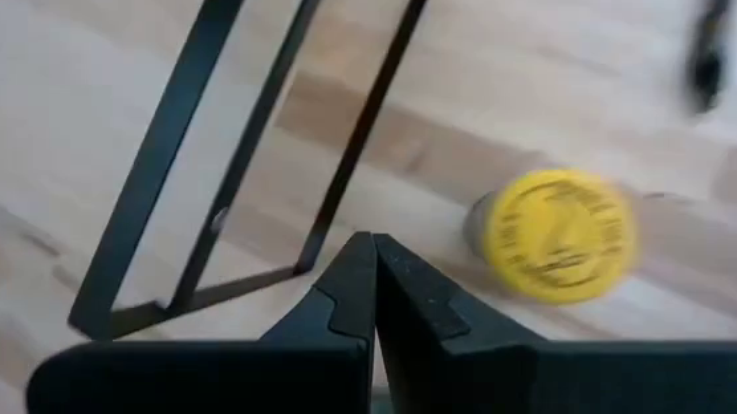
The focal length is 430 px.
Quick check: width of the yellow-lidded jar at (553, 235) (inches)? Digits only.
2.1
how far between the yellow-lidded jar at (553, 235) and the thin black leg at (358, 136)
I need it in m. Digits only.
0.154
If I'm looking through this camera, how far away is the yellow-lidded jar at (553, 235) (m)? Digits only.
0.150
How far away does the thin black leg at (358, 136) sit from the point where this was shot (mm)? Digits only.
284
